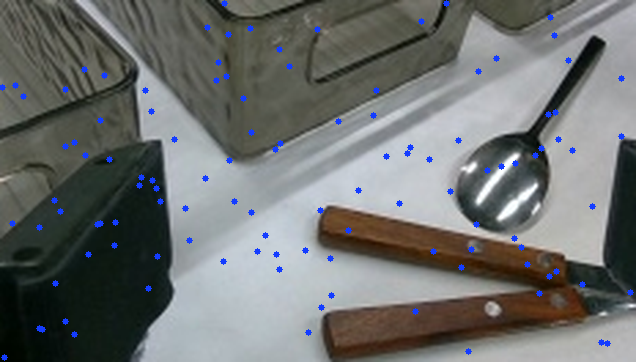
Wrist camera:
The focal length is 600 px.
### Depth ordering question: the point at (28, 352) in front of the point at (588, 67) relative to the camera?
Yes.

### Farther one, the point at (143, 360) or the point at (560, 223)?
The point at (560, 223).

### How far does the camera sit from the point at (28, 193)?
About 243 millimetres.

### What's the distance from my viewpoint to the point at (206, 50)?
About 235 millimetres.

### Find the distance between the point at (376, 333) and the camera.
About 209 millimetres.

